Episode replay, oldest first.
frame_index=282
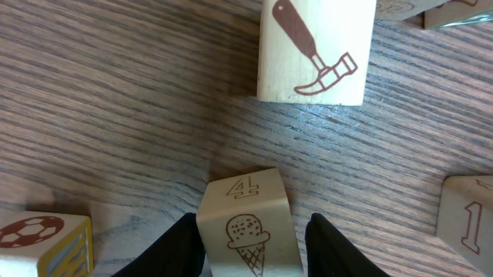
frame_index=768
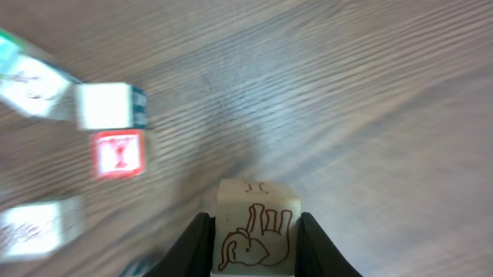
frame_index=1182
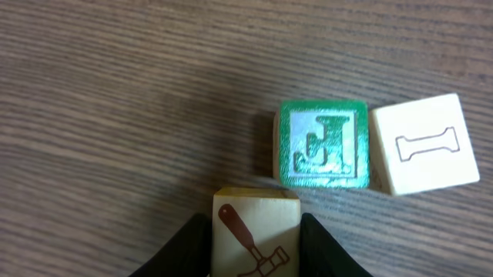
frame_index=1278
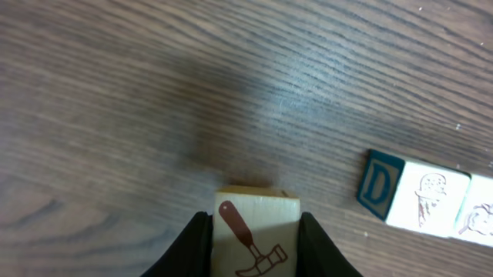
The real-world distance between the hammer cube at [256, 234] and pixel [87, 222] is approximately 103 mm.
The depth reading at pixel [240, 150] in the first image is 105 mm.
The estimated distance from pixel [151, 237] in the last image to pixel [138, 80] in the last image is 84 mm.
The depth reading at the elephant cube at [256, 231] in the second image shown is 82 mm.
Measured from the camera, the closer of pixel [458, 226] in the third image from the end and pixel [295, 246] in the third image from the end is pixel [295, 246] in the third image from the end.
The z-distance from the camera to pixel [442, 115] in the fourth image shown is 132 mm.
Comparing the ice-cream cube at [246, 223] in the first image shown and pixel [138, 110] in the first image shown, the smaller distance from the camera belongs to the ice-cream cube at [246, 223] in the first image shown.
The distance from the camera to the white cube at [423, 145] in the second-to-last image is 81 mm.
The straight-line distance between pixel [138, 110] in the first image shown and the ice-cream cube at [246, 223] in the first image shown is 63 mm.
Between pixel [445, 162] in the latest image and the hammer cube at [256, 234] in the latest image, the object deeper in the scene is pixel [445, 162] in the latest image.
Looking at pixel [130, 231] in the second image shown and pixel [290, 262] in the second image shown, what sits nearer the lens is pixel [290, 262] in the second image shown.
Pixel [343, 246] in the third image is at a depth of 110 mm.
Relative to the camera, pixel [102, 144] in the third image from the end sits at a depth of 179 mm.
